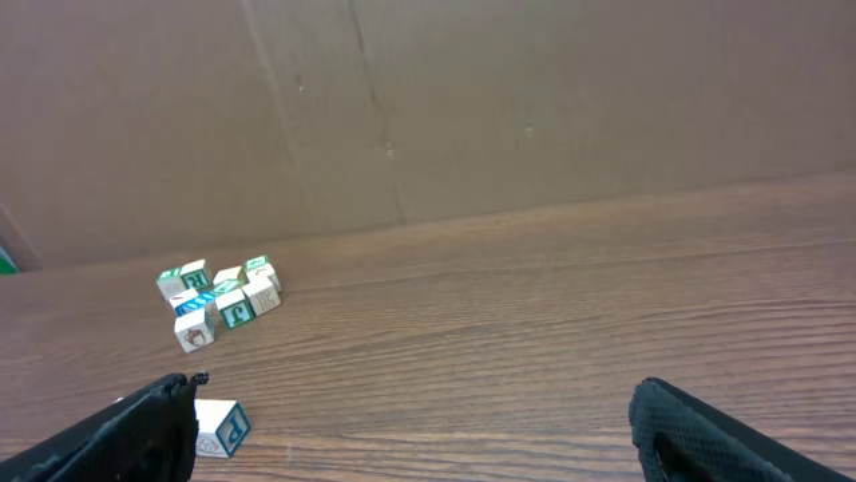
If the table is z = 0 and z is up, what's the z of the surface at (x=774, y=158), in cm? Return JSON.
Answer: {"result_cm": 2.7}
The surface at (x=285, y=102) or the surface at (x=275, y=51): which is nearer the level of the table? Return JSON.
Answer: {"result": "surface at (x=285, y=102)"}
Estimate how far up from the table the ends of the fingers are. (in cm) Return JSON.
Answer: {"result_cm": 18.2}
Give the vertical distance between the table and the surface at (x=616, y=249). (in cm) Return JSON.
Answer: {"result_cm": 0.0}
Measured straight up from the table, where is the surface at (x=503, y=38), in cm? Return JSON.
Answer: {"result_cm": 22.5}
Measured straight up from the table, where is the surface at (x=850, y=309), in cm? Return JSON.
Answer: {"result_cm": 0.0}
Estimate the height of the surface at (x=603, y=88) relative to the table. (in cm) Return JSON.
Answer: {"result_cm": 14.7}
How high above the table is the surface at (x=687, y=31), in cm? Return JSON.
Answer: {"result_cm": 19.3}
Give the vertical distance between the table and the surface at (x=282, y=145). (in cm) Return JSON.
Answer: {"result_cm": 14.5}
